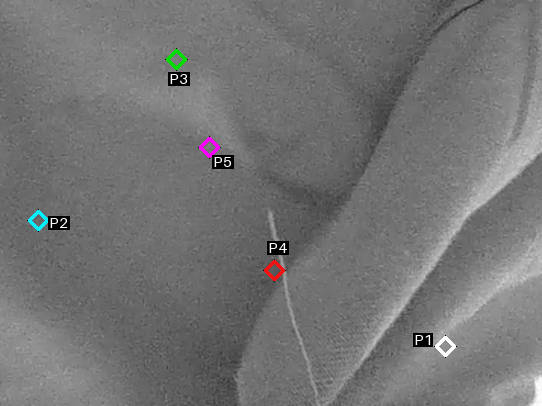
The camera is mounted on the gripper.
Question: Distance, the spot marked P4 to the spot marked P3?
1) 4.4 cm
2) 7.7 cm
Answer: 2

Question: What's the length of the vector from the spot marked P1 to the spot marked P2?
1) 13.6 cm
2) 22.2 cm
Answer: 1

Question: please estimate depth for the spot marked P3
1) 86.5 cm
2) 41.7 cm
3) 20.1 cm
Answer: 3

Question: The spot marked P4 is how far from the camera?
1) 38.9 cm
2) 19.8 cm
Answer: 2

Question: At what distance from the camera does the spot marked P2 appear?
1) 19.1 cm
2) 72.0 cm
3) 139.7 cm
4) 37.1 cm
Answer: 1

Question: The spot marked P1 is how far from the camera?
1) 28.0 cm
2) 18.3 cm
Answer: 2

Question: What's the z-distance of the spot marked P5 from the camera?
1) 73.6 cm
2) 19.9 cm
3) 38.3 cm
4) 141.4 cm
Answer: 2

